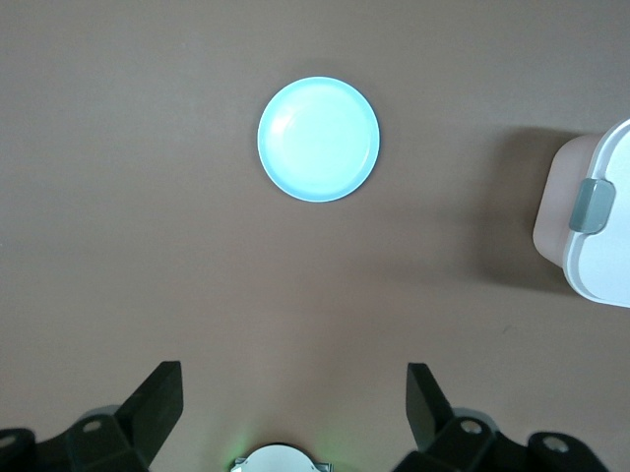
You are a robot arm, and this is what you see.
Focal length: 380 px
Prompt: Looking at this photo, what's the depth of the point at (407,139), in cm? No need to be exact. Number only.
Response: 59

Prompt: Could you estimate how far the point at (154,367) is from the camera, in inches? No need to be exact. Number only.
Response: 27

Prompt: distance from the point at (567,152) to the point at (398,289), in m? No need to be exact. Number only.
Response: 0.32

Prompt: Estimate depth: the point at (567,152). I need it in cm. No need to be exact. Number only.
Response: 54

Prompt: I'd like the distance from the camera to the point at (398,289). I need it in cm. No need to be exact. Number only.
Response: 65

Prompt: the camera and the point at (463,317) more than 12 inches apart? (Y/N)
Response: Y

